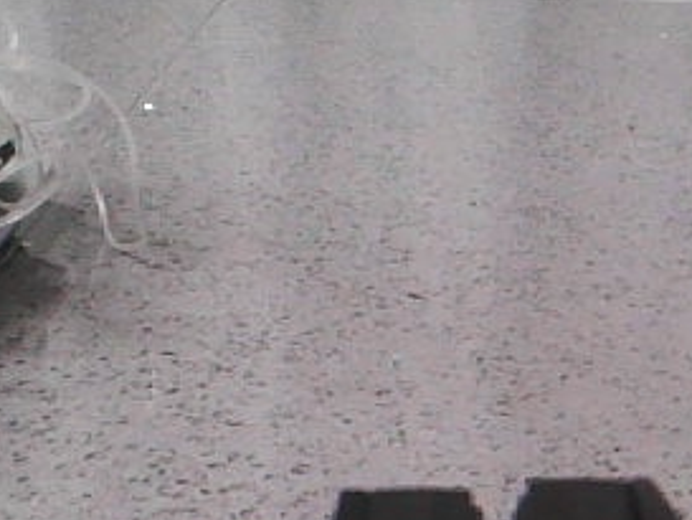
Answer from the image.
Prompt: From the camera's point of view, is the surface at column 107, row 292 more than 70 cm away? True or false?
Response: False

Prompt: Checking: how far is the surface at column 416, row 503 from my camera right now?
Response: 10.3 cm

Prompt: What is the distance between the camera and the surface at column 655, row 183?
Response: 43.5 cm

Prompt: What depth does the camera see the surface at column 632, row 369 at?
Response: 32.2 cm

